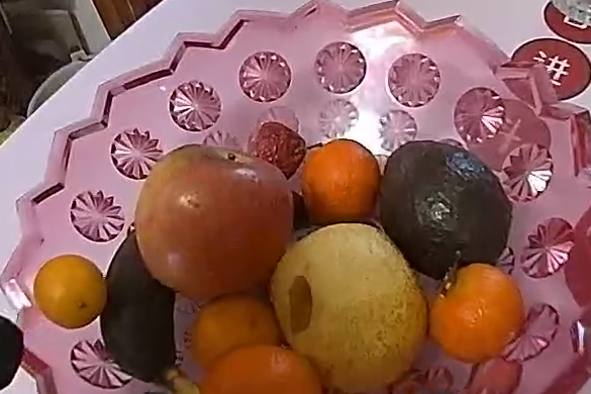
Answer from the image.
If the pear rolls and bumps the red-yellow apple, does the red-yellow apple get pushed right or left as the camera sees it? left
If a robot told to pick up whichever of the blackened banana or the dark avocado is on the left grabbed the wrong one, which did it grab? the dark avocado
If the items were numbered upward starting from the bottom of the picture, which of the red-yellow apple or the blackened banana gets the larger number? the red-yellow apple
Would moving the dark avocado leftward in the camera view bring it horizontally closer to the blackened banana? yes
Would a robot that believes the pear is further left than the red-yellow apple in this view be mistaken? yes
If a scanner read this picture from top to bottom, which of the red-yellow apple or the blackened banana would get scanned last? the blackened banana
